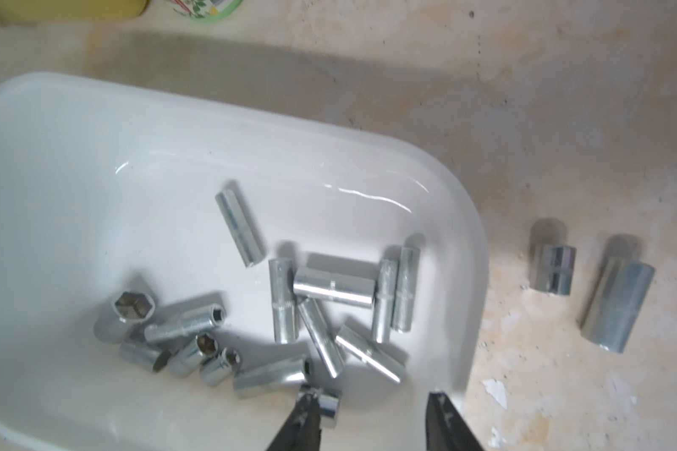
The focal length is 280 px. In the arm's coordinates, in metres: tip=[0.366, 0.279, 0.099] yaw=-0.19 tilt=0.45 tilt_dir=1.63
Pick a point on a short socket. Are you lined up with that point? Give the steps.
Short socket: pixel (330, 408)
Where the gripper would land: (381, 332)
Error right in the picture ~ -0.030 m
Error up in the picture ~ -0.044 m
Picture right, in the arm's axes = (cos(yaw), sin(yaw)) = (cos(-0.19), sin(-0.19)) = (0.982, -0.189)
Picture up, in the arm's axes = (-sin(yaw), cos(yaw)) = (0.189, 0.982)
Move = error right * picture right + error up * picture up = -0.030 * (0.982, -0.189) + (-0.044) * (0.189, 0.982) = (-0.038, -0.038) m
Target = tip + move = (0.366, 0.279) + (-0.038, -0.038) = (0.328, 0.241) m
Length of the move = sqrt((-0.038)**2 + (-0.038)**2) = 0.054 m
Lined up (within 0.02 m)? 0.054 >= 0.02, so no
